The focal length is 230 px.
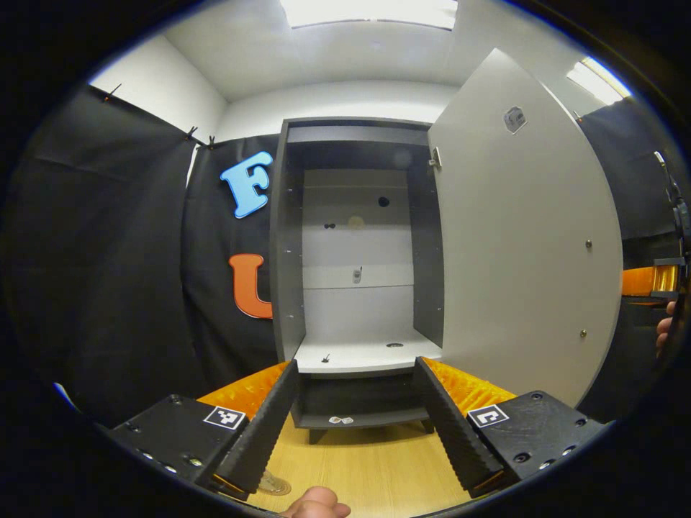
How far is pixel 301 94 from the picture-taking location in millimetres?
1389

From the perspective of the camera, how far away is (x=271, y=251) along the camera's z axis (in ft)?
1.314

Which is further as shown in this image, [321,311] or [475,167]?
[321,311]

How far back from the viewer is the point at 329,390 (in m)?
0.592

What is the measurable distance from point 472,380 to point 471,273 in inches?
11.22

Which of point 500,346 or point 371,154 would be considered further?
point 371,154

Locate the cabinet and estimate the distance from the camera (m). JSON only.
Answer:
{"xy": [355, 273], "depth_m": 0.679}

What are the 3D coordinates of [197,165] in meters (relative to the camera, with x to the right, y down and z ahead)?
(-0.752, -0.532, 0.892)

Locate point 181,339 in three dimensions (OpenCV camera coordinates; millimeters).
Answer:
(-705, 381, 739)

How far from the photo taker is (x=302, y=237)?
68.3 cm

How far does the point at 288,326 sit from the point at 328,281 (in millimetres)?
252

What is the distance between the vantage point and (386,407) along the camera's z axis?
482mm

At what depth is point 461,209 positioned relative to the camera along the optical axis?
1.171ft

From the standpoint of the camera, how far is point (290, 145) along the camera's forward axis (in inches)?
18.23

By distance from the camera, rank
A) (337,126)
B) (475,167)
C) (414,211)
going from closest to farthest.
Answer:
(475,167) → (337,126) → (414,211)

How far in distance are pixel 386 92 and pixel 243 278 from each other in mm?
1861

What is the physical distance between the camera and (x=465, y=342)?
1.125 feet

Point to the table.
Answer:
(363,470)

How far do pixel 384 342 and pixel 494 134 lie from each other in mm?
569
